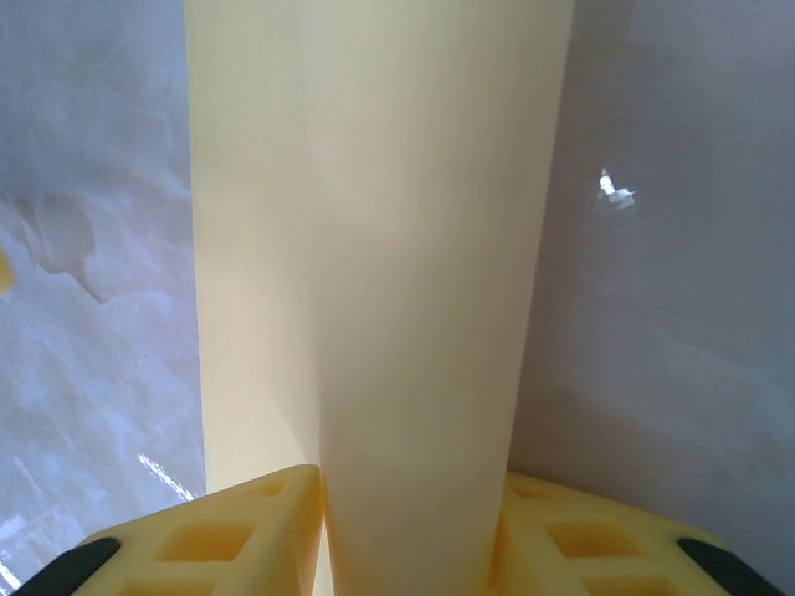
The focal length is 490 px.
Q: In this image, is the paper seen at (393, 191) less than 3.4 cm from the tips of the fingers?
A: No.
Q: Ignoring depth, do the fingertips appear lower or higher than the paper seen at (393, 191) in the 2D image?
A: Lower.
